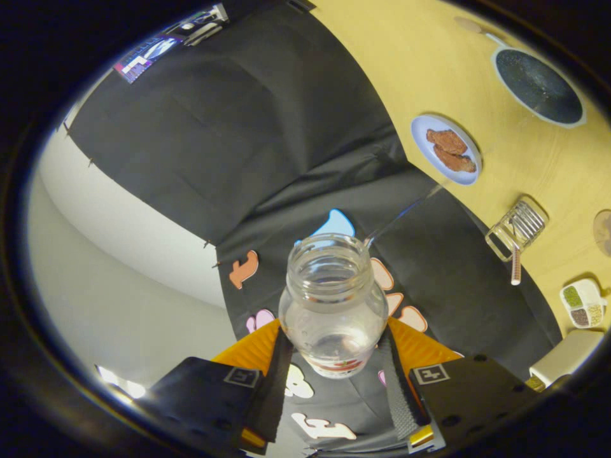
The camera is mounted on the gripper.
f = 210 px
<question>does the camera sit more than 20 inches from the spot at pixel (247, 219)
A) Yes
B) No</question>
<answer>A</answer>
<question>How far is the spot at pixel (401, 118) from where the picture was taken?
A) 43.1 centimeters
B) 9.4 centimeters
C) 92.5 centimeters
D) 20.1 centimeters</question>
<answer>A</answer>
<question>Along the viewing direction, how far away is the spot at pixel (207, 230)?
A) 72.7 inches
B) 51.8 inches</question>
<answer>B</answer>
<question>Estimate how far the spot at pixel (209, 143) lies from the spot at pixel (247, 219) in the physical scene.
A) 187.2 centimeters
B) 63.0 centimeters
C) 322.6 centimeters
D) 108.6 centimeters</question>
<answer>B</answer>
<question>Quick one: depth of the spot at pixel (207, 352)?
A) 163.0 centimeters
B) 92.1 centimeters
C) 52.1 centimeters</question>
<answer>A</answer>
